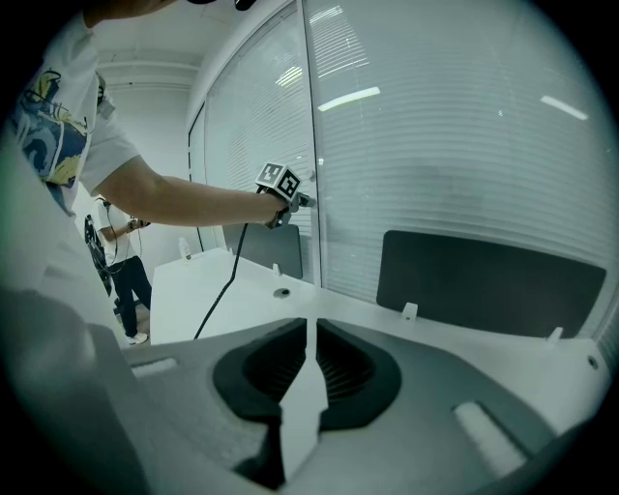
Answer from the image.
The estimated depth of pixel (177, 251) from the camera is 65 inches.
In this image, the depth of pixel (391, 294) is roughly 15 inches.
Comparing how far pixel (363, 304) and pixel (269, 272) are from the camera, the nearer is pixel (363, 304).
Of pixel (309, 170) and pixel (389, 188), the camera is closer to pixel (389, 188).
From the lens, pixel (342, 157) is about 16 inches away.
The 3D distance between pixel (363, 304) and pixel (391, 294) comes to 4 inches.
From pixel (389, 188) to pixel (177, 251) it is 97 inches.
